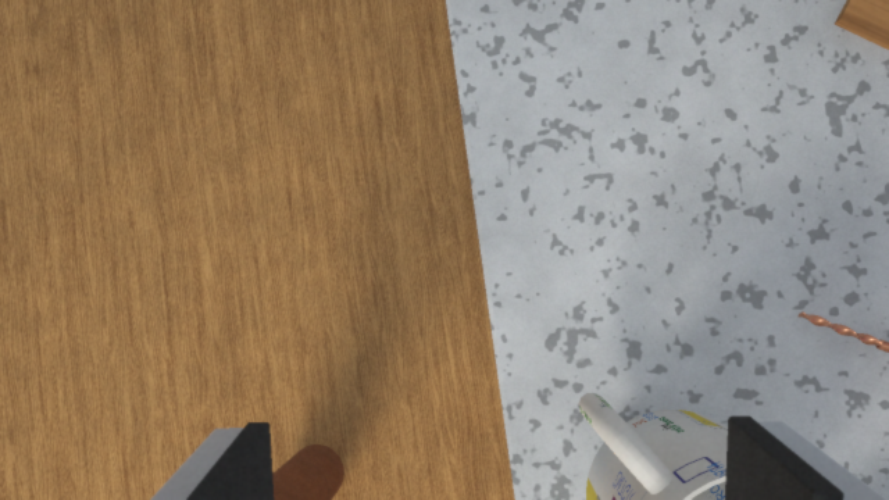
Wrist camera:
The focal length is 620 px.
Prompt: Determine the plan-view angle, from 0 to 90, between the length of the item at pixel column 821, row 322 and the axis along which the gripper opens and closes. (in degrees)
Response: 22

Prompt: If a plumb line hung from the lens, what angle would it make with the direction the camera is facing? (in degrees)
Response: 5

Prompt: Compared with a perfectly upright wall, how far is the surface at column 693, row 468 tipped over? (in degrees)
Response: 1

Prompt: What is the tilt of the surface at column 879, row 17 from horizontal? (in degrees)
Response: 0

